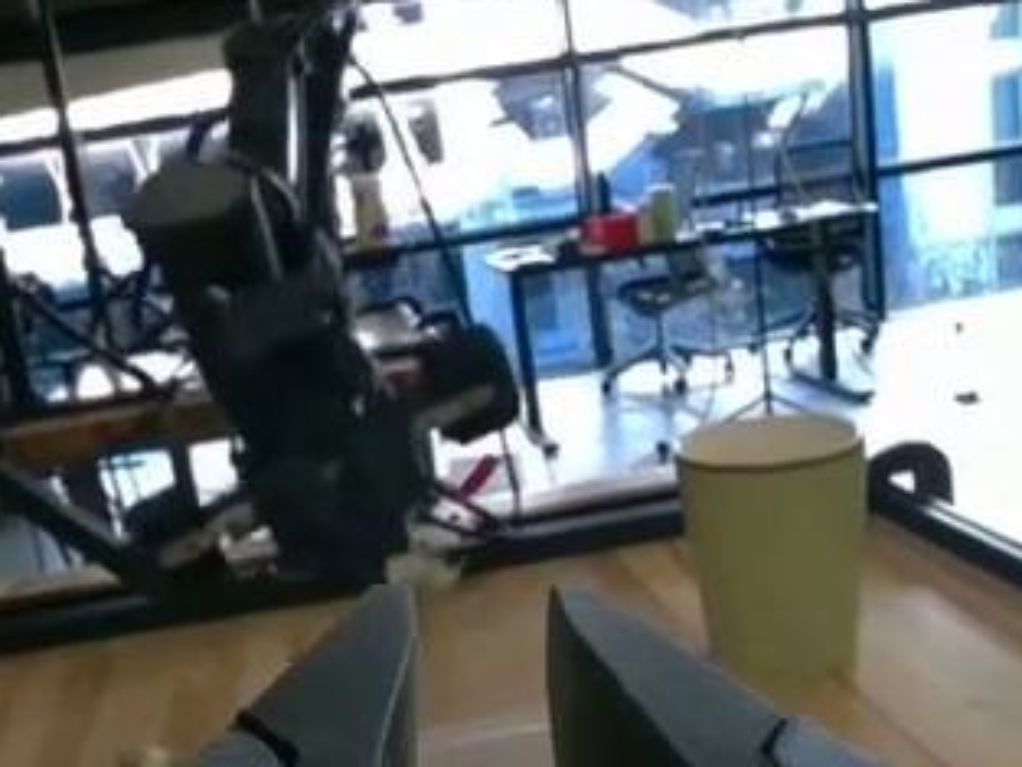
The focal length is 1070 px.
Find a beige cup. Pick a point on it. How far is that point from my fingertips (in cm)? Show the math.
Where the fingertips would meet: pixel (504, 642), depth ≈ 10.9 cm
Beige cup: pixel (768, 468), depth ≈ 50.8 cm
Forward = object depth − fingertip depth = 50.8 − 10.9 = 39.9 cm
Right of the fingertips ≈ 16.5 cm
Down from the fingertips ≈ -1.5 cm
Straight-line distance = √(forward² + right² + down²) = √(39.9² + 16.5² + (-1.5)²) = 43.2 cm
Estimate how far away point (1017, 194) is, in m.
4.62
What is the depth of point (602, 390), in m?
4.56
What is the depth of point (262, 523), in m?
0.47
